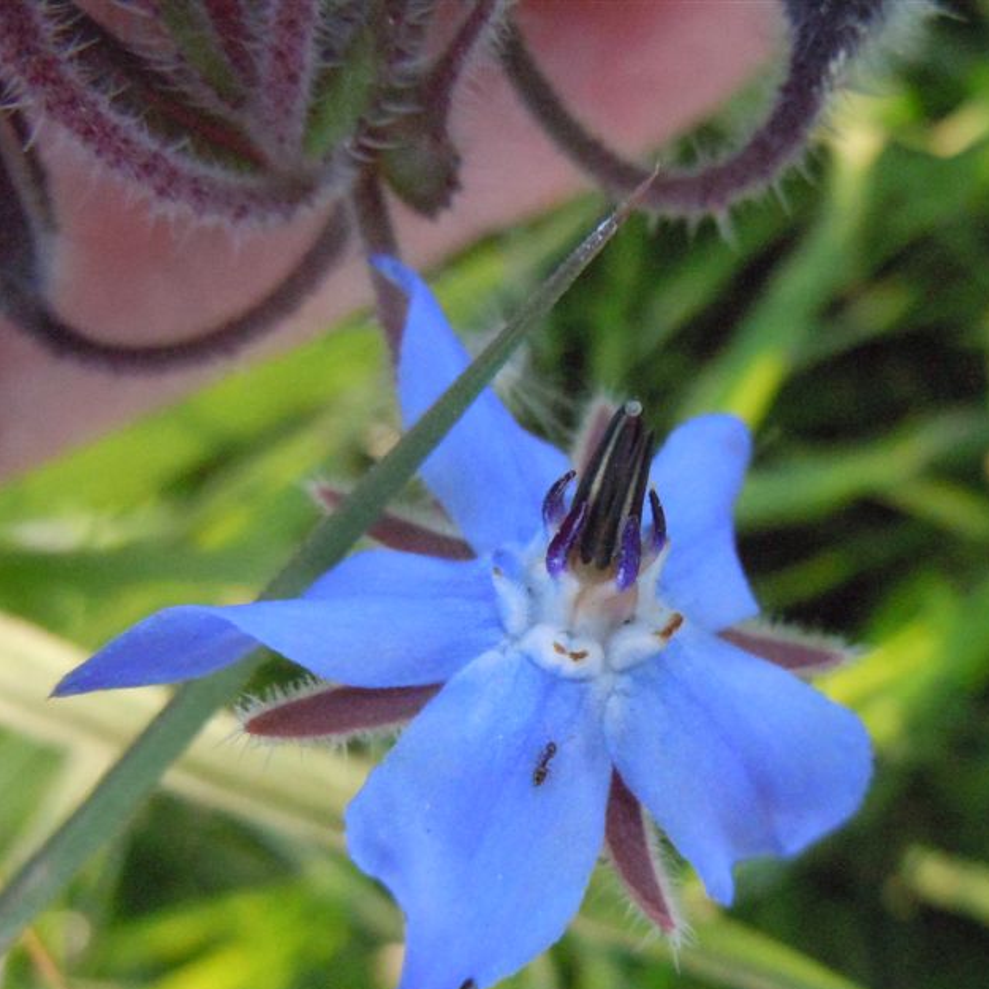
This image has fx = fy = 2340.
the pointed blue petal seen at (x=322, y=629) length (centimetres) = 1.2
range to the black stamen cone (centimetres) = 6.5
